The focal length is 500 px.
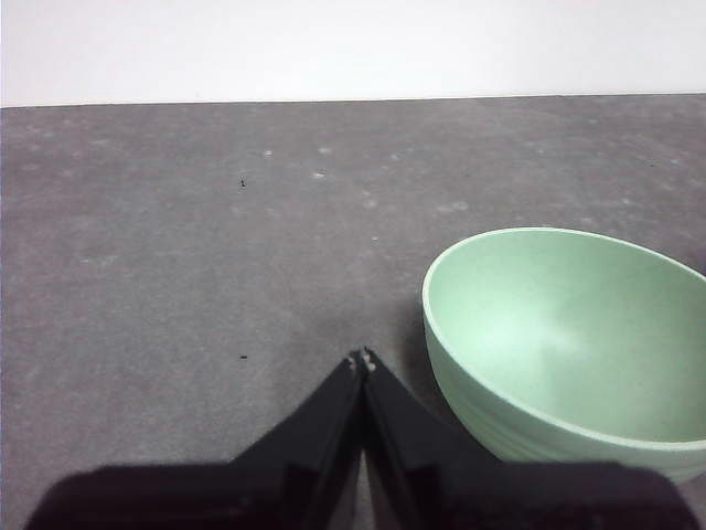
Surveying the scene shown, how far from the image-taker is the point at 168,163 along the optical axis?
1.753 feet

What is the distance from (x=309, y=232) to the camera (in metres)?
0.425

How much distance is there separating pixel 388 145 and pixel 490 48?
11.50 inches

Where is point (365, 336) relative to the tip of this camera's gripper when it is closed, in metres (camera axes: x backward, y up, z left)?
(-0.185, -0.018, -0.003)

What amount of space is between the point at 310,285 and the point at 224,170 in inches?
8.97

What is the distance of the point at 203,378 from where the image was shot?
0.283 metres

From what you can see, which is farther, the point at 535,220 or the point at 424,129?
the point at 424,129

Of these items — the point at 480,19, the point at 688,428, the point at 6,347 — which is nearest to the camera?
the point at 688,428

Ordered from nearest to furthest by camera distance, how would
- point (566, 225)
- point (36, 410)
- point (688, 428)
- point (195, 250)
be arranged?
point (688, 428) < point (36, 410) < point (195, 250) < point (566, 225)

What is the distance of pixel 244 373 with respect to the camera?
0.288 meters

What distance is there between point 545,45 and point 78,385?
78.3 centimetres

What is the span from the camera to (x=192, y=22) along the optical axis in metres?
0.669

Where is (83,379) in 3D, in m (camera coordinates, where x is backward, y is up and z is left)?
(-0.280, -0.063, 0.155)

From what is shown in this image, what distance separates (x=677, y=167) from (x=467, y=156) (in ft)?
0.787

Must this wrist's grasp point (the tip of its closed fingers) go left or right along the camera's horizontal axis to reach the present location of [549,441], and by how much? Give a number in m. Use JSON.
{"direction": "right", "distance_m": 0.066}

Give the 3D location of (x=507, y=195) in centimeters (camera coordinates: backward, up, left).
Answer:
(-49.9, 7.0, -14.6)

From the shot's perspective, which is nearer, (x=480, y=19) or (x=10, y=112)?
(x=10, y=112)

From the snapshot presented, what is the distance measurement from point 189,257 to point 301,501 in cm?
34.6

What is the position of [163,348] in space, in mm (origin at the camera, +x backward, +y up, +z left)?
(-302, -50, 119)

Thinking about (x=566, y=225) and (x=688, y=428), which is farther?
(x=566, y=225)

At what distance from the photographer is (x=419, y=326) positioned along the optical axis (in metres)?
0.328

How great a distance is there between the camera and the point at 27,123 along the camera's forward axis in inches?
24.66

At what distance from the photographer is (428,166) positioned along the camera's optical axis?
0.556 m

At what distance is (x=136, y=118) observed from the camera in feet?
2.147

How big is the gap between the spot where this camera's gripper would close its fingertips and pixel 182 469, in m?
0.079

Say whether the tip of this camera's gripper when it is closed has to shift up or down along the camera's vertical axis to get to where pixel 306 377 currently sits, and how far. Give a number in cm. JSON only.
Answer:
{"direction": "down", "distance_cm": 3.7}

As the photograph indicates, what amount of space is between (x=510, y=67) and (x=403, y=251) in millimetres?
527
